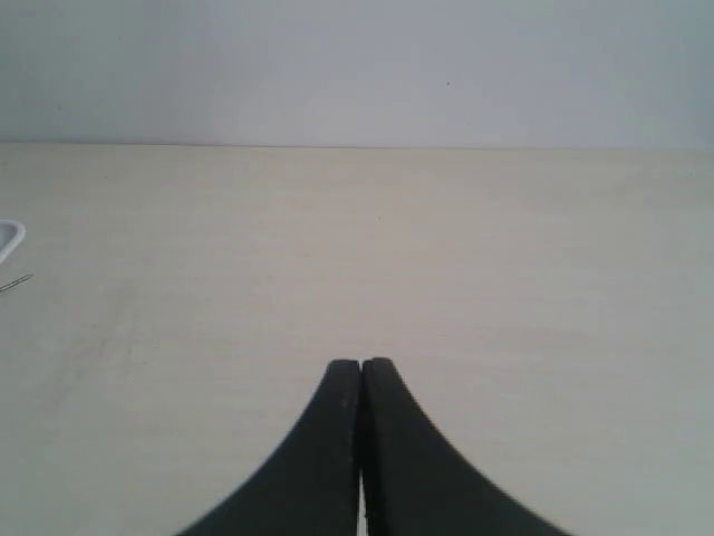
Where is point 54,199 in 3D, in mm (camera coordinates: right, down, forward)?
(-302, -48, 558)

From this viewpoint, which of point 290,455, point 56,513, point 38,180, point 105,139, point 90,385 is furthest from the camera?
point 105,139

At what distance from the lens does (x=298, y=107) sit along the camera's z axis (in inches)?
25.58

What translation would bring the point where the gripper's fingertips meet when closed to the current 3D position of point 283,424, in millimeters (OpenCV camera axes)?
(-44, 74, 214)

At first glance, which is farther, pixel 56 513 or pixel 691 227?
pixel 691 227

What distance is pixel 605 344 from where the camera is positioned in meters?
0.394

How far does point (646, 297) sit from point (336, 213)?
0.919 feet

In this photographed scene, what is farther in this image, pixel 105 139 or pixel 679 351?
pixel 105 139

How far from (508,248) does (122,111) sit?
47.4 centimetres

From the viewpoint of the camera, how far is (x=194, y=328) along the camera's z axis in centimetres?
40.2

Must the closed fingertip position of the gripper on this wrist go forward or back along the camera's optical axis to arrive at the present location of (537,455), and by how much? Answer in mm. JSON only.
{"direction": "forward", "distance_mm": 199}

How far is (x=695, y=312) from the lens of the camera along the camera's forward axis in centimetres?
42.6

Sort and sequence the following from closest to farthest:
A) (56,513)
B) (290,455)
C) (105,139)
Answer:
(290,455) < (56,513) < (105,139)

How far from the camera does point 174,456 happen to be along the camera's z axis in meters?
0.315

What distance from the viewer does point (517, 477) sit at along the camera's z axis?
30.6cm

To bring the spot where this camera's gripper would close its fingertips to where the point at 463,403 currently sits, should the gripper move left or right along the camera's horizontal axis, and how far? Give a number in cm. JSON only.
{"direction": "right", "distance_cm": 6.7}

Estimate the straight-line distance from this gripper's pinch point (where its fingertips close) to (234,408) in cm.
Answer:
24.5

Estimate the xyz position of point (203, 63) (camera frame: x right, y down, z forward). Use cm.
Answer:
(-16.9, -20.6, 62.1)

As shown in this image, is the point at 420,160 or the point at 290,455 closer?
the point at 290,455

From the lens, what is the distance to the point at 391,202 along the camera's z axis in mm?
563

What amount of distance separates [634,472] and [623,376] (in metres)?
0.075

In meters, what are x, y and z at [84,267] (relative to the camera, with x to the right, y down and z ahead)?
(-0.225, 0.017, 0.462)

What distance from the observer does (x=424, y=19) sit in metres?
0.585

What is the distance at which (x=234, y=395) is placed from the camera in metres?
0.351

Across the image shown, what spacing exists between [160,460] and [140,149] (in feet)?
1.473

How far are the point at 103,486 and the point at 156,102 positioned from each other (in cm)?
47.2

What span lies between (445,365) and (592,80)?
1.373 ft
